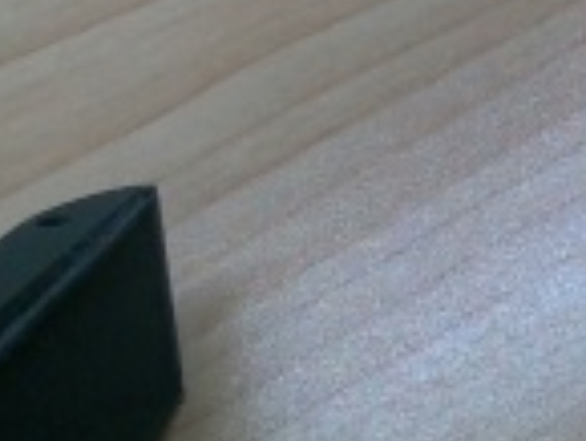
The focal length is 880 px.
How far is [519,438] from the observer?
9.3cm

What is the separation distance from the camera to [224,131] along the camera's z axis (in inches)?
4.60

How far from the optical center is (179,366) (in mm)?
103

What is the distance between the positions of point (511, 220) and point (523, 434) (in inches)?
0.99

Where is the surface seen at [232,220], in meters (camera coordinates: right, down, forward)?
(-0.007, 0.000, 0.112)

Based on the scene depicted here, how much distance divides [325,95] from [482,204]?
26mm

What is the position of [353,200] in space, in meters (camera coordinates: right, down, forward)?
(0.008, -0.002, 0.109)

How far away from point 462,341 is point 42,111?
0.06 meters

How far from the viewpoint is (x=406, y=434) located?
0.10 meters

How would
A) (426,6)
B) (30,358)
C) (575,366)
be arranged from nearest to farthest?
(30,358) < (575,366) < (426,6)

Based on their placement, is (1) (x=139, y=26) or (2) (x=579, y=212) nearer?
(2) (x=579, y=212)

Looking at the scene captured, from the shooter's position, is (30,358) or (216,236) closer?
(30,358)

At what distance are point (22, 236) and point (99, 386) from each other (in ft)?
0.05

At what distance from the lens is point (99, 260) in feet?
0.26

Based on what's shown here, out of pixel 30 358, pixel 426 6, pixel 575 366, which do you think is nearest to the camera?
pixel 30 358

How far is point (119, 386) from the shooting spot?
8.1 cm

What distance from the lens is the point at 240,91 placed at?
0.390 ft

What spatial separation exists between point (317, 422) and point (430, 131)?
0.124ft

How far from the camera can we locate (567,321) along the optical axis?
97 mm

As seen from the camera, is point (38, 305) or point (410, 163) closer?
point (38, 305)

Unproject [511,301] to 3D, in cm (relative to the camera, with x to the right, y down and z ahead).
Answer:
(2.5, 0.9, 9.9)

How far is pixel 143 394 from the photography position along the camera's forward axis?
0.283 feet
